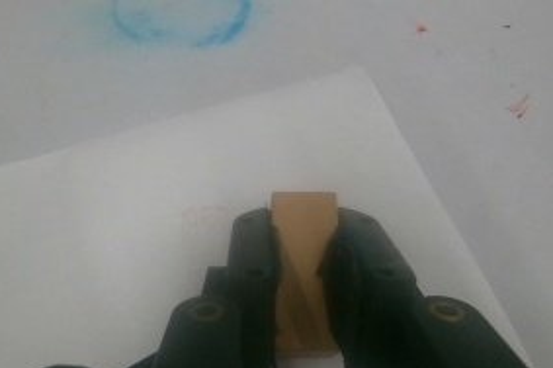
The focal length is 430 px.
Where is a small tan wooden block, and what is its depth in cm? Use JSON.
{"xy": [303, 210], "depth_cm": 9.9}
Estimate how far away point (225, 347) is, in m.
0.066
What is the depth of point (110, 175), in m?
0.123
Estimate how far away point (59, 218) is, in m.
0.118
